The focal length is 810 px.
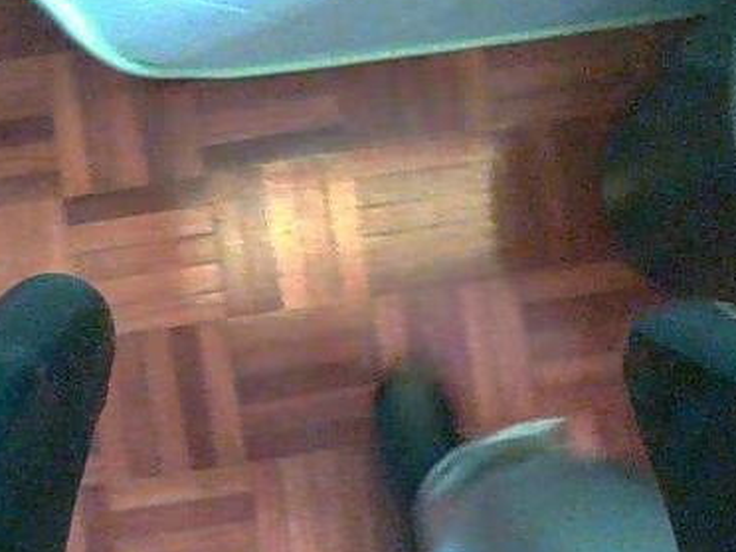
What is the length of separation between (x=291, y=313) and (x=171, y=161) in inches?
6.51

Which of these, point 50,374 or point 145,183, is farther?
point 145,183

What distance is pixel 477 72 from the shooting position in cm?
66.6

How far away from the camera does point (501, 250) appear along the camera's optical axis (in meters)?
0.669

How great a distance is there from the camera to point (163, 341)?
673 millimetres

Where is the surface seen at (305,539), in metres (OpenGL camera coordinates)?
(-0.054, -0.222, -0.668)

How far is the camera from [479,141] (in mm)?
667

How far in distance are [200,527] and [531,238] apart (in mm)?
370

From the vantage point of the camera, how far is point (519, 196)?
669 millimetres

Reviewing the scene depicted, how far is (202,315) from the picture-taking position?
673mm

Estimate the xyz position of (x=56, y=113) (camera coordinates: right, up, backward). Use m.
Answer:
(-0.269, 0.140, -0.670)

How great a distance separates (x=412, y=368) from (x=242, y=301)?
15.4 centimetres

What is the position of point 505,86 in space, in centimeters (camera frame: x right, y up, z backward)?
(11.1, 15.6, -66.5)

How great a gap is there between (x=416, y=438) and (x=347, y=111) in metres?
0.274

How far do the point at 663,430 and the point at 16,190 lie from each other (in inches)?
26.53

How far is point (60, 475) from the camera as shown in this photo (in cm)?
8.0

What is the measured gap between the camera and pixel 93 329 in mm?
91

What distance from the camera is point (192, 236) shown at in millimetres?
672

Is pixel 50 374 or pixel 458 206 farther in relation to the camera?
pixel 458 206

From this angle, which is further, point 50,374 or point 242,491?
point 242,491

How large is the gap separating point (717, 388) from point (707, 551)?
0.060ft
